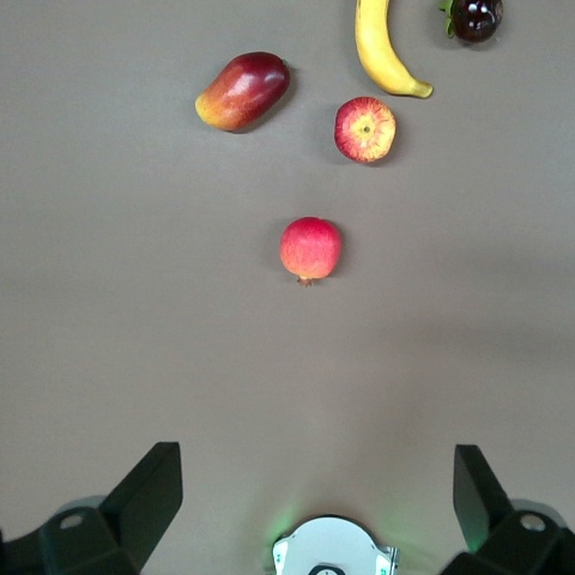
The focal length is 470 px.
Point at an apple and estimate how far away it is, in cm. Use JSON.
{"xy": [364, 122], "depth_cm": 52.6}
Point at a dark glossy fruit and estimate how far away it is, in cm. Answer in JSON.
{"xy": [471, 18], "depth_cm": 50.5}
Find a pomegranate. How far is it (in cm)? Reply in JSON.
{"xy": [312, 242], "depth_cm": 56.3}
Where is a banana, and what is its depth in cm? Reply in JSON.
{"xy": [381, 62], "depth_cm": 53.5}
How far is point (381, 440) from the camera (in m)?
0.691
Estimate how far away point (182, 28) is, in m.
0.575
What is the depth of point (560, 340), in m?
0.634
